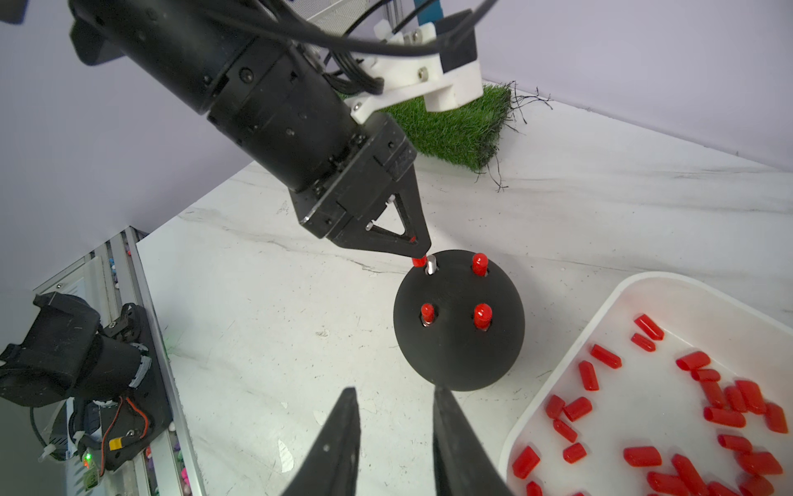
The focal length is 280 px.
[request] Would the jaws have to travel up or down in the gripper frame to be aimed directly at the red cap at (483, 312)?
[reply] down
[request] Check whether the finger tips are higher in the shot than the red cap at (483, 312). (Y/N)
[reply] N
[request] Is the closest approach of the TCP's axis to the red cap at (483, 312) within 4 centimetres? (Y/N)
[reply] N
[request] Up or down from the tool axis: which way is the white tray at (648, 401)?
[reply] down
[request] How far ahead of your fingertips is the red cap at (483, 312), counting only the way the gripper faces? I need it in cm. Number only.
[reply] 9.2
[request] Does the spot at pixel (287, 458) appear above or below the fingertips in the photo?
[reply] below
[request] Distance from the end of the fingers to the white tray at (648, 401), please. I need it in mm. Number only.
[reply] 286
